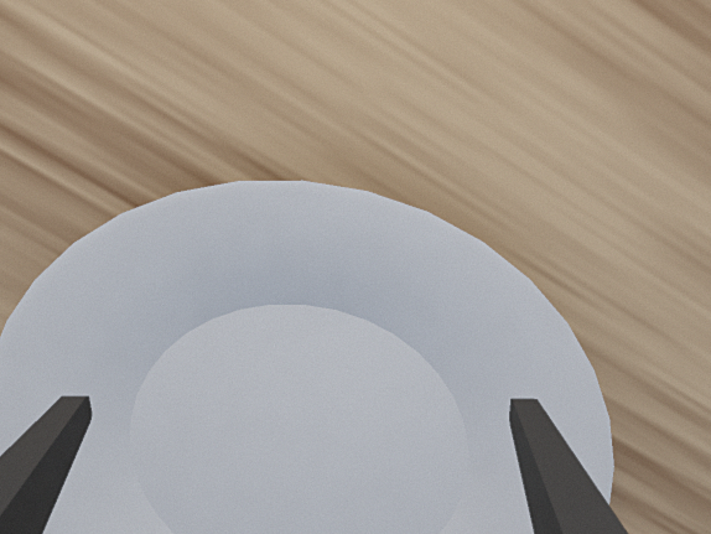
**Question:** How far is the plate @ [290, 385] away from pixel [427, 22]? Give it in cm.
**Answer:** 11.1 centimetres.

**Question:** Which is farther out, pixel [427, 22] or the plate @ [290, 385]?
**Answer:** The plate @ [290, 385].

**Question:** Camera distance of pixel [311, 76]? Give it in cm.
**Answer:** 20.0 centimetres.

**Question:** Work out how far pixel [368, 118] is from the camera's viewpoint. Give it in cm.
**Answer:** 20.3 centimetres.

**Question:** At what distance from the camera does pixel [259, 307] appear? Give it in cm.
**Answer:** 22.2 centimetres.

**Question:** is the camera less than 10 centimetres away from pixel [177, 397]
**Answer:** No.

